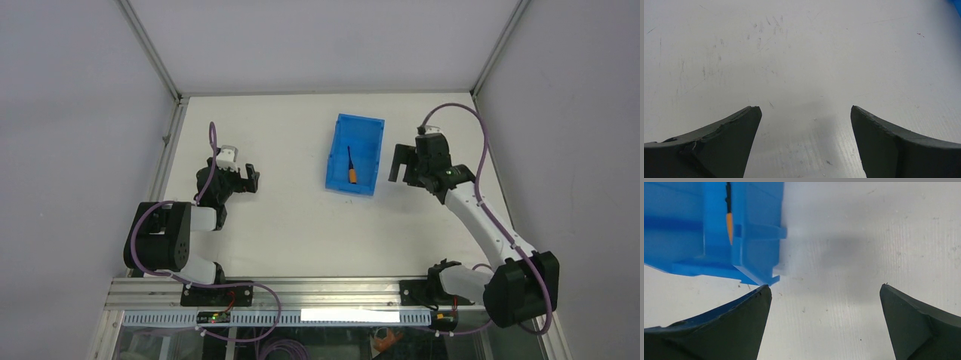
Left of the end effector or right of it, where's the bin at (683,226)?

Left

Would the gripper still be short of the bin at (683,226) after advancing 8.6 centimetres in the direction it points?

Yes

